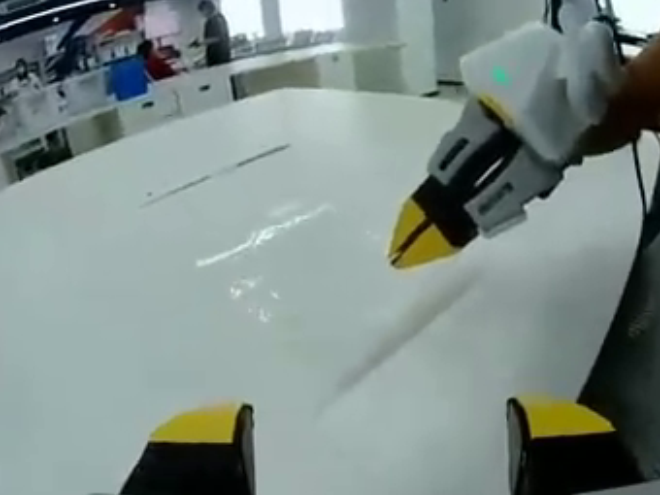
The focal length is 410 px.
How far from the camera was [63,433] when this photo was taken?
0.23m

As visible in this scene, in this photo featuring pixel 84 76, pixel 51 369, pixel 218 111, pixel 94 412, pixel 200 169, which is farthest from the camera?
pixel 84 76

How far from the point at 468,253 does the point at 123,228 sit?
0.44 metres

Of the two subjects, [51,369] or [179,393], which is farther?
[51,369]

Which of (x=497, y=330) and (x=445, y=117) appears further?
(x=445, y=117)

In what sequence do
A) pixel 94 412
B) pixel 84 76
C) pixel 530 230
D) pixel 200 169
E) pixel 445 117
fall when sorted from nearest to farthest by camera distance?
pixel 94 412 < pixel 530 230 < pixel 200 169 < pixel 445 117 < pixel 84 76

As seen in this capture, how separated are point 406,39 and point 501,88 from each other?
4.22m

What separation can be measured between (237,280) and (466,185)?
0.22 m

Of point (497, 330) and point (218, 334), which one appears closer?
point (497, 330)

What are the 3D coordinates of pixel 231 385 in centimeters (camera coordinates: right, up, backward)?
(-6.8, -9.4, -26.3)

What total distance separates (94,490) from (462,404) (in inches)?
9.19

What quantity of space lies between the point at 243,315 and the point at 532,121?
254 mm

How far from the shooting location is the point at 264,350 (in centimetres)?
29.0

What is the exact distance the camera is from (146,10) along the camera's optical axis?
4933 mm

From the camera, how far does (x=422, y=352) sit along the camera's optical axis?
0.870 ft

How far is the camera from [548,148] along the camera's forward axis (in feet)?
0.61

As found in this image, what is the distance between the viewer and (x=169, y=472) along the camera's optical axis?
0.08 m

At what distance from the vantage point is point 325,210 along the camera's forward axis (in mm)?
475

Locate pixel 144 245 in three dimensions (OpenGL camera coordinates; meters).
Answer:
(-0.224, -0.001, -0.459)

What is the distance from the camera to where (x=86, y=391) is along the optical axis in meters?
0.26

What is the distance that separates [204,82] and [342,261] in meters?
2.37

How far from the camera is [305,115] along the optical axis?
0.93 m

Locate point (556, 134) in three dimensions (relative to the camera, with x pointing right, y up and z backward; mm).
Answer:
(114, 56, -180)
